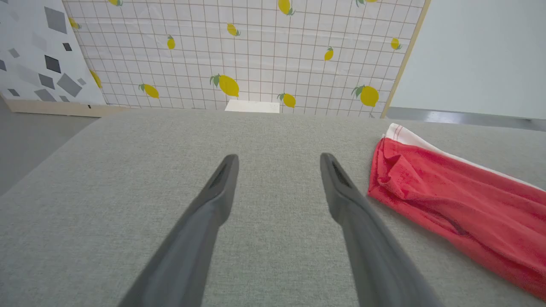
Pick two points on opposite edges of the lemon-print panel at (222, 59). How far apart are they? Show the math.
True size ≈ 124.0 cm
Edges: (85, 59), (405, 59)
Size in pixels = 405 - 85 = 320 px
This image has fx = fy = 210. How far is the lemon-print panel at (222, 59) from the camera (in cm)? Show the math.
Distance = focal length * true size / size in pixels = 210 * 124.0 / 320 = 81.4 cm
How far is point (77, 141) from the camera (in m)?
0.315
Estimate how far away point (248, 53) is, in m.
0.770
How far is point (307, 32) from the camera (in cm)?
72.4
